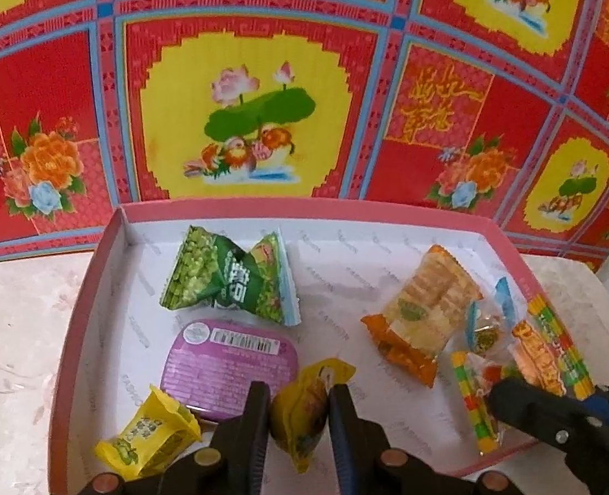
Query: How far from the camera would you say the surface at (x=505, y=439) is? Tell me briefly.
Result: About 13.9 centimeters from the camera.
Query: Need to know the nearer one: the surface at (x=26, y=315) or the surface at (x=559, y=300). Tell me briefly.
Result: The nearer one is the surface at (x=26, y=315).
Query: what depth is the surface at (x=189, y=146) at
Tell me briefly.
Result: Looks like 17.9 centimeters.
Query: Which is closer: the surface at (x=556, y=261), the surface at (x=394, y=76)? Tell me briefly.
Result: Pretty sure it's the surface at (x=394, y=76).
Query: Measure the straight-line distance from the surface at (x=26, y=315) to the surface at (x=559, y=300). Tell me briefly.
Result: 42.1 centimeters or so.
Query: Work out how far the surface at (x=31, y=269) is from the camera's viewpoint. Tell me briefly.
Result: Estimated at 17.9 centimeters.
